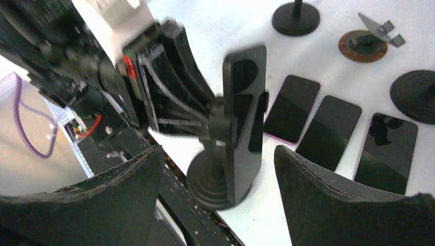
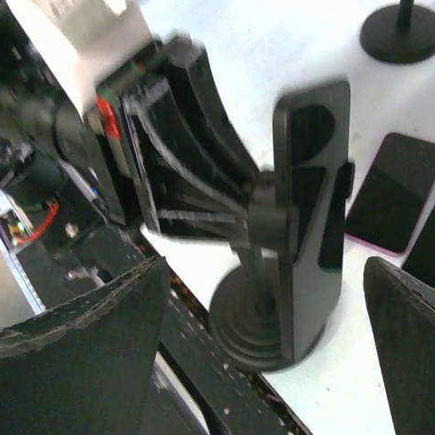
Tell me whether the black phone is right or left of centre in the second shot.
right
